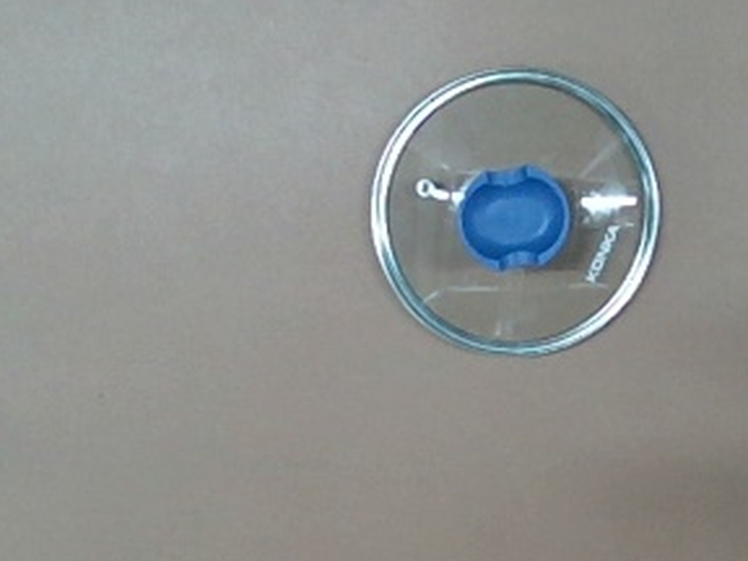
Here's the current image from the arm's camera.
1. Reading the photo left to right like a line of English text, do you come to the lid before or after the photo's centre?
after
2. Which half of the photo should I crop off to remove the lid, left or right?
right
